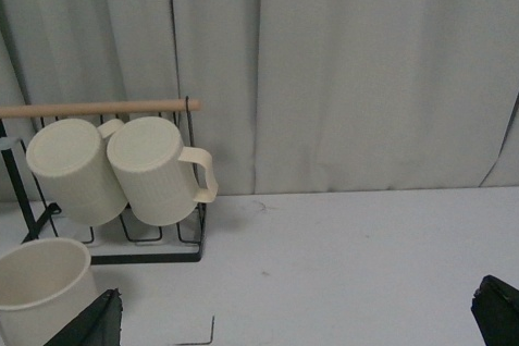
[request] Which side would I find the cup at (x=40, y=284) on relative to my fingers, left or right? Reply in plain English.
[reply] Left, judging by the image.
[request] Tell me whether the jaws would still fall short of the cup at (x=40, y=284) once pushed 30 centimeters along their axis. True or false?
[reply] False.
